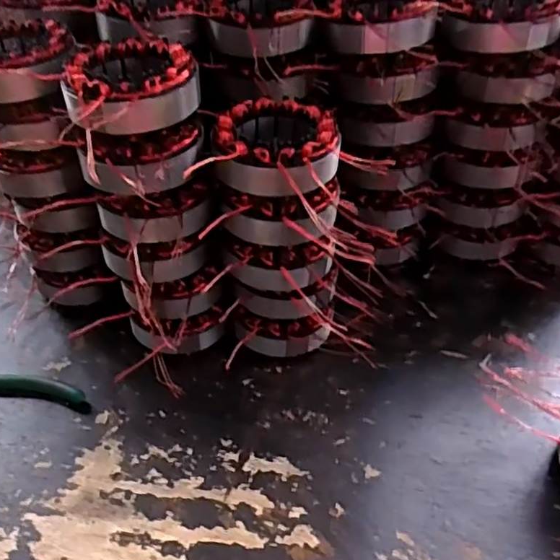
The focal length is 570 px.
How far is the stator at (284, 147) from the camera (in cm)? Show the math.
Opposite edges: (212, 147), (340, 147)
Real size ≈ 8.8 cm
Apparent size = 340 − 212 = 128 px
Depth = focal length × real size ÷ apparent size = 570 × 8.8 ÷ 128 = 39.2 cm
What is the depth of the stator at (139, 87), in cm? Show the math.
Opposite edges: (61, 87), (199, 87)
Real size ≈ 9.1 cm
Apparent size = 199 − 61 = 138 px
Depth = focal length × real size ÷ apparent size = 570 × 9.1 ÷ 138 = 37.6 cm
